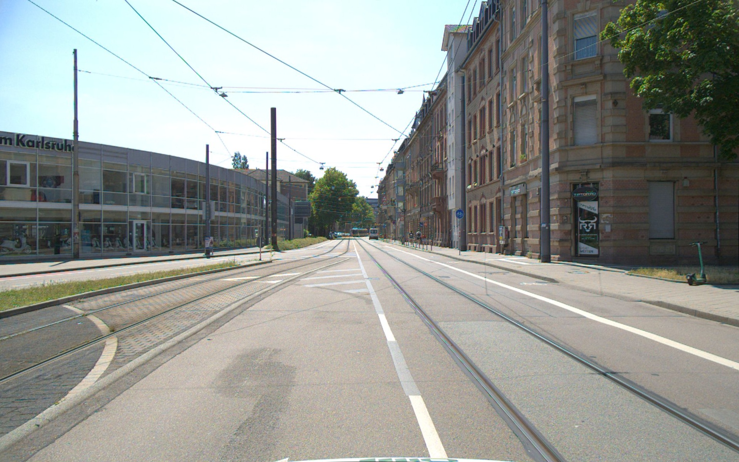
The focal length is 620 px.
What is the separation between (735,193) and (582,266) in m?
8.00

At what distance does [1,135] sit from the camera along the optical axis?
36164 mm

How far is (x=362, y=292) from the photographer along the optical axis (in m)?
15.9

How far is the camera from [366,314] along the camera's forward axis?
11.5 m

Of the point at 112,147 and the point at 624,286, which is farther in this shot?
the point at 112,147

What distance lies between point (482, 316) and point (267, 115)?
50.3 m

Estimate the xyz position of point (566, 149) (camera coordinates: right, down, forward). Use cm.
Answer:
(852, -332, 2775)

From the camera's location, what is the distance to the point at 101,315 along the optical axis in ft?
38.6

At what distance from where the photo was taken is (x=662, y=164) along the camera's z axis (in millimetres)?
26317

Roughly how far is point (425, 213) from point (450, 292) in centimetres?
6253

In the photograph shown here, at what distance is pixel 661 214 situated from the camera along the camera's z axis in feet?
87.7

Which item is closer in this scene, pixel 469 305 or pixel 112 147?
pixel 469 305

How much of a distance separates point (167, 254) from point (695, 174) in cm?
3549

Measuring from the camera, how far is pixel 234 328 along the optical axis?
33.3 ft

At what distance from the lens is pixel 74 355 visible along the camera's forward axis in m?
7.96

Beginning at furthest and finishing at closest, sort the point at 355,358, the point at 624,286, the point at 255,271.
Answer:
the point at 255,271, the point at 624,286, the point at 355,358

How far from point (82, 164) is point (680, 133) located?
35620 mm

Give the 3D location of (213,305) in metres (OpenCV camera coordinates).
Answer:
(-3.40, 1.57, 13.04)

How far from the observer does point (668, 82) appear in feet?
63.2

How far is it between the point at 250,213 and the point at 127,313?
54429mm

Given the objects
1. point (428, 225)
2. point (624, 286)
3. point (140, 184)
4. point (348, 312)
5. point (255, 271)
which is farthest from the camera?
point (428, 225)

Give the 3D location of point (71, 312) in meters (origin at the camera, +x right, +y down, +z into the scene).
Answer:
(-5.98, 1.59, 12.21)

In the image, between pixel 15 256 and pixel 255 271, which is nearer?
pixel 255 271
